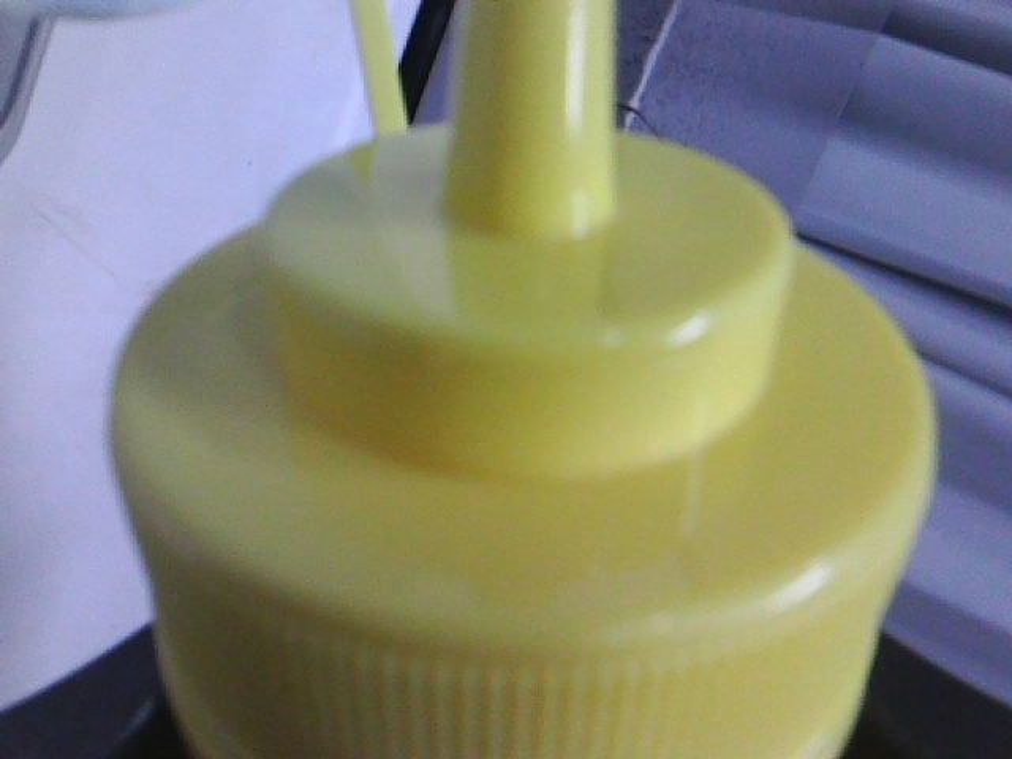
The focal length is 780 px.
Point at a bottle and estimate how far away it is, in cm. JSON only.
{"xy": [517, 457], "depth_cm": 5.7}
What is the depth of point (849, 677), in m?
0.062
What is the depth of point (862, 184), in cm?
81.3
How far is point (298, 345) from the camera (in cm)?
6.1
